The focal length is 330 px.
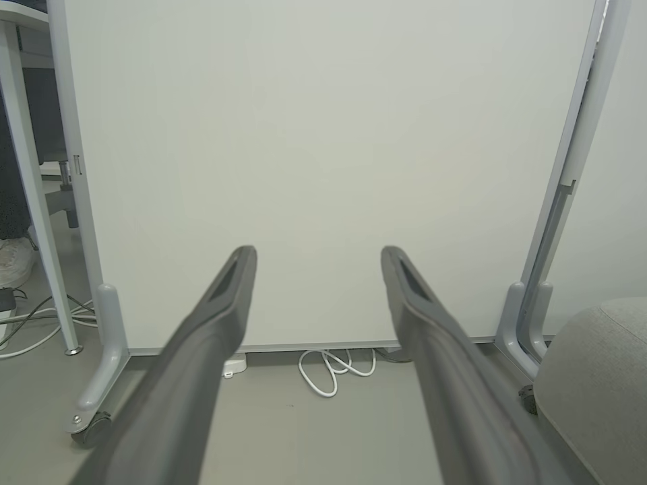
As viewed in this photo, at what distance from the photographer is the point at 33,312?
923 millimetres

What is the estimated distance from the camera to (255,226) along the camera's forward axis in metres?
0.688

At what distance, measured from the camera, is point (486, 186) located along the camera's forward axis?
0.710 metres

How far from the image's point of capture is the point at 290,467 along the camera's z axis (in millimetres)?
608

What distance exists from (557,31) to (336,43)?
1.423ft

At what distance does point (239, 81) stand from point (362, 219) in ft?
1.176

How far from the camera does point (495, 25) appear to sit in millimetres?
587

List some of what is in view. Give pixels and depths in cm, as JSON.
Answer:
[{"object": "desk leg", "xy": [29, 182], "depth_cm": 71.7}, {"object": "grey seat", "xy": [639, 377], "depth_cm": 43.7}]

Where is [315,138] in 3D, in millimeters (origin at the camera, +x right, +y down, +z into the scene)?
(-14, -202, 634)

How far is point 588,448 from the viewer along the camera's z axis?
0.499m

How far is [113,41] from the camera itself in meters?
0.538

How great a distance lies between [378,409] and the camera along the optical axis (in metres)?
0.741

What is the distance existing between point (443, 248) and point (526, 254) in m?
0.219

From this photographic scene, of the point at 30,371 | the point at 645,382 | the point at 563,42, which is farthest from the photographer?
the point at 30,371

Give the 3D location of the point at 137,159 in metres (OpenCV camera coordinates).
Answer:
(-0.349, -0.157, 0.615)

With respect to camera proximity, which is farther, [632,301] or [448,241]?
[448,241]

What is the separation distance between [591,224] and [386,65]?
632mm

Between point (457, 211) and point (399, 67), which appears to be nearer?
point (399, 67)
